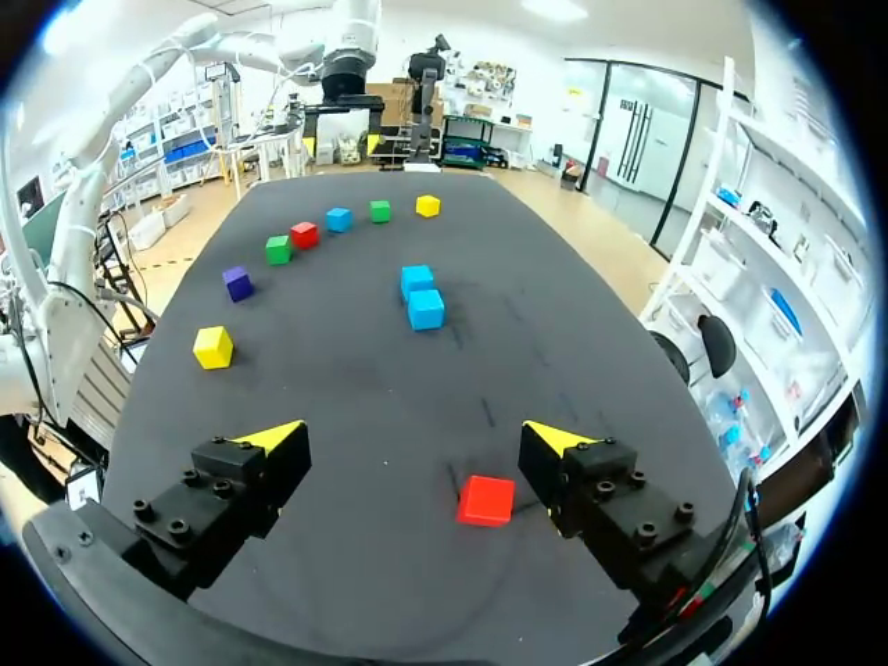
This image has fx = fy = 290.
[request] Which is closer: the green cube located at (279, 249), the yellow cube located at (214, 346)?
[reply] The yellow cube.
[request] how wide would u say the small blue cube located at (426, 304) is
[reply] Approximately 3.8 centimeters.
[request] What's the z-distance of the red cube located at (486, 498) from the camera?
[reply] Approximately 16.0 centimeters.
